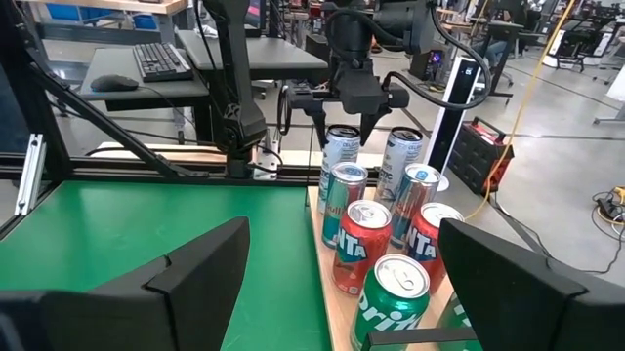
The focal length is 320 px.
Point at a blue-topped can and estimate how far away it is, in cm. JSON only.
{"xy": [422, 175], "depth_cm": 46.0}
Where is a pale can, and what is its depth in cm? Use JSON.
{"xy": [342, 149], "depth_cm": 50.1}
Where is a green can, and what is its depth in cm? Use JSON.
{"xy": [454, 320], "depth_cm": 33.9}
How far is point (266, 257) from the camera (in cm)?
53.0
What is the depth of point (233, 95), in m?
0.606
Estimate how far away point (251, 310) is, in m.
0.447
